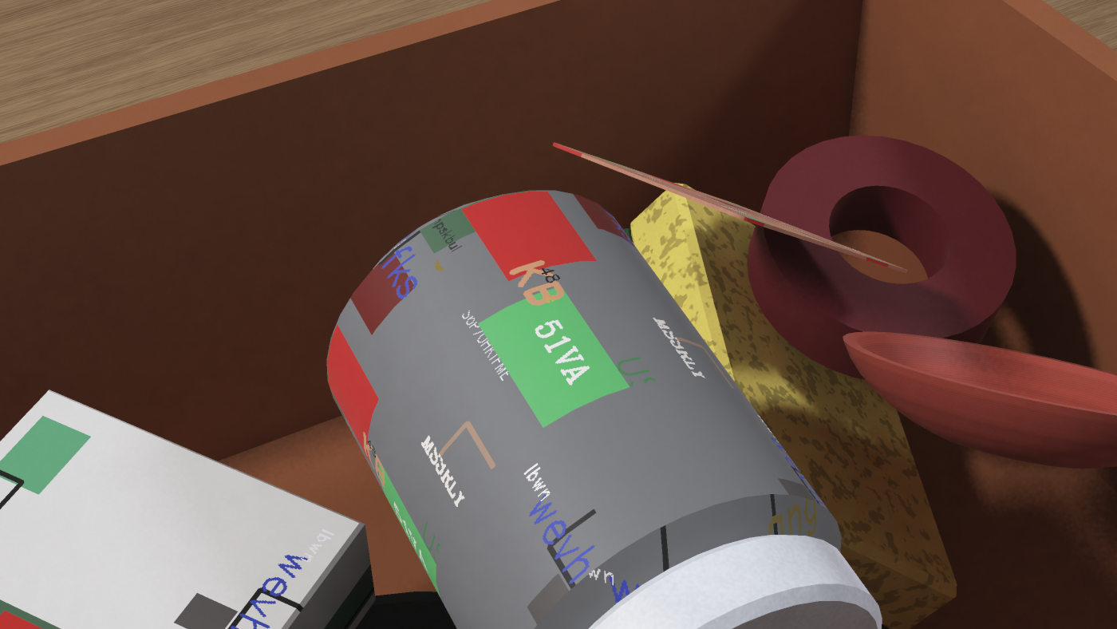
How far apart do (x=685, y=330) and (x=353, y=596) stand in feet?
0.288

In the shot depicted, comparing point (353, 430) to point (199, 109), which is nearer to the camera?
point (353, 430)

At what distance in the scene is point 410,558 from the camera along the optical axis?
1.602 ft

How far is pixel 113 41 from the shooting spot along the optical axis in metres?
2.261

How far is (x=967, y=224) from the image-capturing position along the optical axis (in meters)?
0.473

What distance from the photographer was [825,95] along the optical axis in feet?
1.807

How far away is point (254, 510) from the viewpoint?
362mm

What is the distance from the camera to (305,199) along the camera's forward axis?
478 millimetres

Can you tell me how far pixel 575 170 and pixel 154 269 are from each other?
12.4 centimetres

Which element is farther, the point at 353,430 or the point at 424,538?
the point at 353,430

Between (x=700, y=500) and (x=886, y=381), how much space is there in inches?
3.96

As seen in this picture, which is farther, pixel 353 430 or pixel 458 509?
pixel 353 430

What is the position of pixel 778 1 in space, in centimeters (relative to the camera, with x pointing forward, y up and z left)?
(51.9, 9.0, -6.3)

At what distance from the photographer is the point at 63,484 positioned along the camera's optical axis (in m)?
0.367

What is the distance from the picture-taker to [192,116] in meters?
0.446

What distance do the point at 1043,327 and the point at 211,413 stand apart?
0.234 meters

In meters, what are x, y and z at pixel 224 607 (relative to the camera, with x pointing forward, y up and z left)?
(0.346, -0.056, 0.064)
